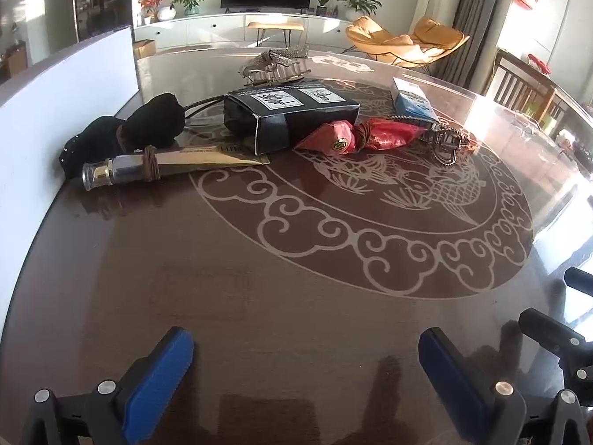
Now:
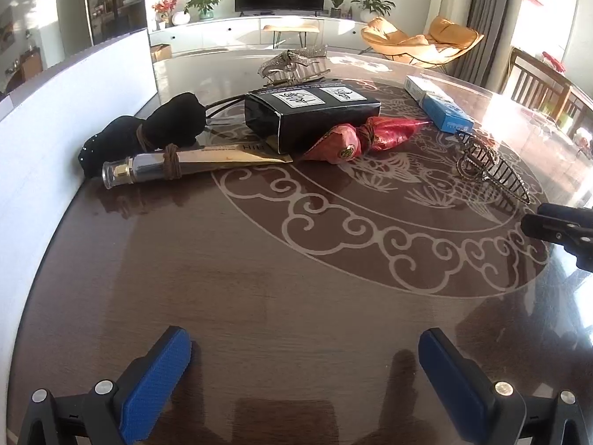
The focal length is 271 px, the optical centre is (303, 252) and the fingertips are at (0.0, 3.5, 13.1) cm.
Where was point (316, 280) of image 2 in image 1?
[291, 282]
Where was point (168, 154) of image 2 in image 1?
[147, 156]
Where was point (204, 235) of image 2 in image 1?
[182, 237]
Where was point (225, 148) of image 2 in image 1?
[203, 150]
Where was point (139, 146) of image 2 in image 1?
[119, 147]
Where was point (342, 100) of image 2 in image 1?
[320, 101]
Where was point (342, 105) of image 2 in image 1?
[321, 107]
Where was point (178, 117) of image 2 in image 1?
[157, 118]
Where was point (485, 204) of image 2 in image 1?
[462, 205]
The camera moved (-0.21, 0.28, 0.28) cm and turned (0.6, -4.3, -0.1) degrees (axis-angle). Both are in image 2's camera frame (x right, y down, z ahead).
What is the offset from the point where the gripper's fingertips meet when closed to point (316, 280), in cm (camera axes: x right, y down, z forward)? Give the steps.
Same point in image 1: (291, 282)
Lens distortion: small
With the camera's turn undone = (291, 282) rotated by (-0.6, 4.3, 0.1) degrees = (311, 285)
Parallax in x = 311 - 316 = -5 px, too small to triangulate
Estimated depth ≈ 13.8 cm
Right of the camera = (x - centre x) · depth / focal length = (316 - 303) · 13.8 / 271 = 0.7 cm
Down from the camera = (y - centre y) · depth / focal length = (280 - 252) · 13.8 / 271 = 1.4 cm
From the fingertips = (right, down, depth) - fingertips = (0.7, 1.4, 13.8) - (0.0, 3.5, 13.1) = (0.7, -2.1, 0.7) cm
Between the fingers? maybe
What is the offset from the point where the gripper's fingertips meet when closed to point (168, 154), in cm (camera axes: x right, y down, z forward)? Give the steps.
Same point in image 1: (147, 156)
Lens distortion: too large to triangulate
Estimated depth ≈ 15.9 cm
Right of the camera ≈ -9.1 cm
Down from the camera ≈ -6.6 cm
From the fingertips = (right, down, depth) - fingertips = (-9.1, -6.6, 15.9) - (0.0, 3.5, 13.1) = (-9.1, -10.1, 2.8) cm
Between the fingers? no
